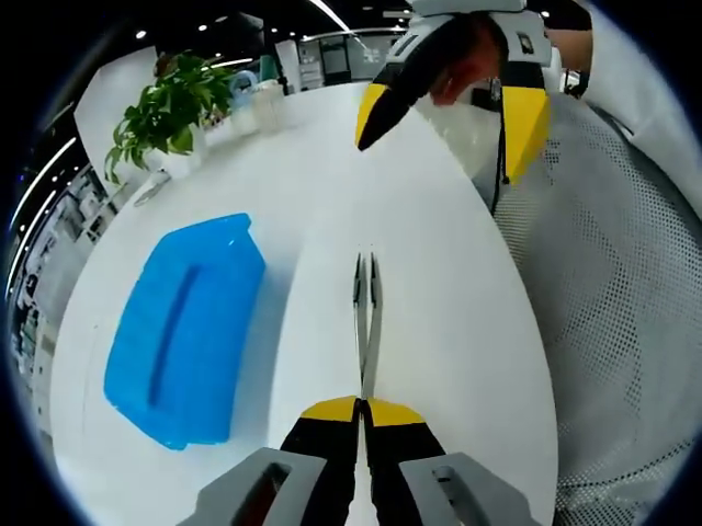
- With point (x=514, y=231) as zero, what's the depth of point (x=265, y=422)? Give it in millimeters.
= -66
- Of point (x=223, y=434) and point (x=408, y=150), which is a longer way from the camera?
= point (x=408, y=150)
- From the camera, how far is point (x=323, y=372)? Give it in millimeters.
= 141
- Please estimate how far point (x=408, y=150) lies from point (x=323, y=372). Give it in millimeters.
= 321
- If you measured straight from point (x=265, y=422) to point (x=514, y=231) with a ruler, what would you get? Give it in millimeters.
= 264
